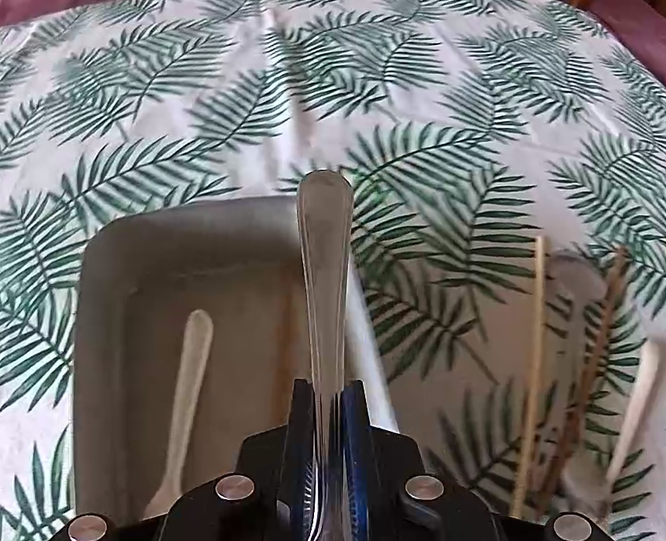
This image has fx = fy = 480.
1. What's the camera depth reading for the point at [448, 432]?
21.9 centimeters
2. Is the point at [246, 253] set back farther from the camera than the point at [376, 208]?
no
3. I need to know: is the point at [562, 101] nearer the camera than the point at [602, 300] is?
no
4. How far apart, point to point, are the point at [562, 101] and the point at [602, 300]?
23.3 centimeters
5. Along the viewing direction, how far away is the point at [98, 222]?
27.3 centimeters
